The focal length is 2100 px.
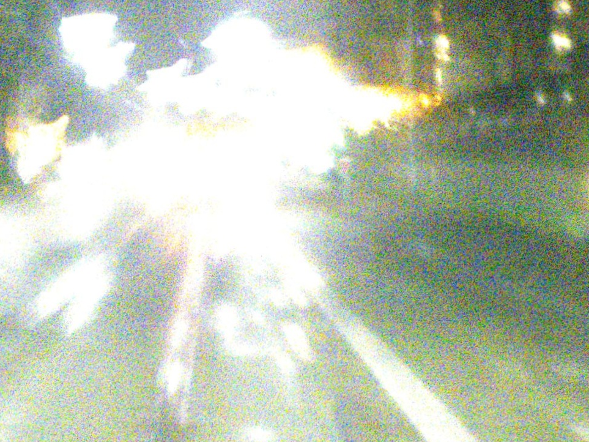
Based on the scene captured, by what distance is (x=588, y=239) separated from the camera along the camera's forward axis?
35.5 meters

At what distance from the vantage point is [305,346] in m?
17.3

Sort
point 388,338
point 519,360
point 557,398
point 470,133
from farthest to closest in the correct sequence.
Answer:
point 470,133
point 388,338
point 519,360
point 557,398

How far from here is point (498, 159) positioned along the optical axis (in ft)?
162

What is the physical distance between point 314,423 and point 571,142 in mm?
27344

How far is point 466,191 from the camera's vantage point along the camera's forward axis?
55830 millimetres

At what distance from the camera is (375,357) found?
16.3 meters

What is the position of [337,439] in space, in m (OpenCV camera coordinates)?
(0.23, 1.18, 11.51)

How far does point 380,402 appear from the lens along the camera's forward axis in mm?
13405

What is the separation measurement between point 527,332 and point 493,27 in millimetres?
50428

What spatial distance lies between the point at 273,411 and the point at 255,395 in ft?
2.48

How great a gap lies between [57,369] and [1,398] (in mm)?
1643

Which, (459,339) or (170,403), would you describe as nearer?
(170,403)

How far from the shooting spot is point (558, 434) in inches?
456

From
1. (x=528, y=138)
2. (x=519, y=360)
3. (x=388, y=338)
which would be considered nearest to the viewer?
(x=519, y=360)

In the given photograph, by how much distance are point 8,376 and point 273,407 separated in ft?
8.28

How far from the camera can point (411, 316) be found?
818 inches

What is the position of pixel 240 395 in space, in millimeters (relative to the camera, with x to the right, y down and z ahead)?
(-354, 1136, 13783)

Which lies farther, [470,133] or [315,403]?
[470,133]

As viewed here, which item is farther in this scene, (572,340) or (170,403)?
(572,340)

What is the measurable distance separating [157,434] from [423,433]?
1.50 m

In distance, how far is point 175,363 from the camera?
1588 centimetres

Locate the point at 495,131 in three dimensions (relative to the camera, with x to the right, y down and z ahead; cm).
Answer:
(474, -210, 4970)
